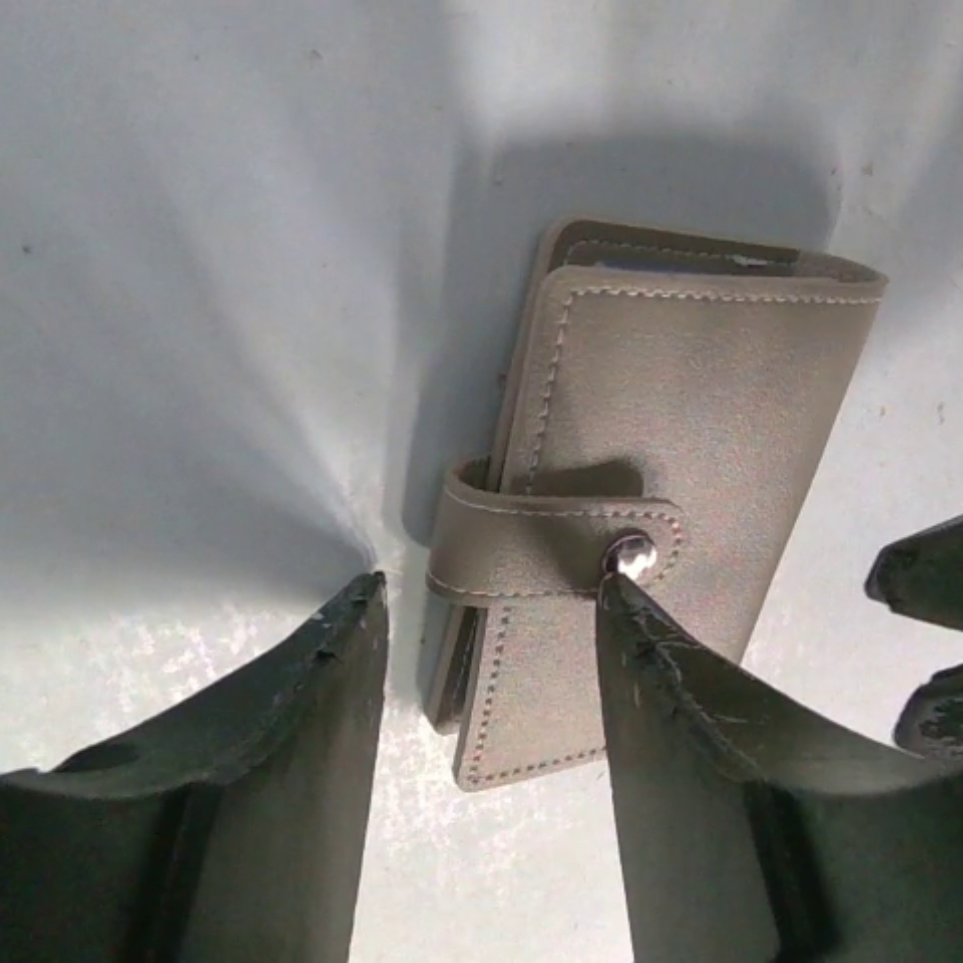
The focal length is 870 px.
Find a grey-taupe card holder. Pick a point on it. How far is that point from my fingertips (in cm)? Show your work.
Where the fingertips would meet: at (488, 593), depth ≈ 14.9 cm
Grey-taupe card holder: at (689, 342), depth ≈ 14.1 cm
Forward = object depth - fingertip depth = 14.1 - 14.9 = -0.8 cm
Right of the fingertips ≈ 3.3 cm
Down from the fingertips ≈ -4.2 cm
Total distance = √(forward² + right² + down²) = √((-0.8)² + 3.3² + (-4.2)²) = 5.4 cm
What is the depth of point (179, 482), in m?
0.124
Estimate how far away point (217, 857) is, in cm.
6.2
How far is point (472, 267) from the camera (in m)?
0.133
